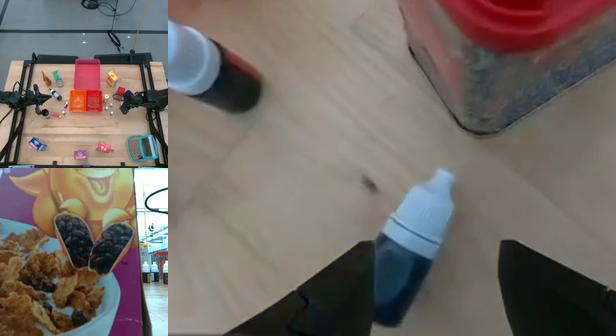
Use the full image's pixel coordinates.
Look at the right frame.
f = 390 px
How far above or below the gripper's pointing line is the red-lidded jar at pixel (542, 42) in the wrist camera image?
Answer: 56 millimetres up.
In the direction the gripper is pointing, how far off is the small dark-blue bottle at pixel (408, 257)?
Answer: Approximately 5 millimetres.
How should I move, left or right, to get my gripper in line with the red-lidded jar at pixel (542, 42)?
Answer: That's right.
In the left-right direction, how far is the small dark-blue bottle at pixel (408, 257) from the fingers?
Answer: 8 millimetres to the left, roughly.
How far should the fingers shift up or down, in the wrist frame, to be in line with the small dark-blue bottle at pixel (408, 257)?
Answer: Roughly 4 millimetres down.
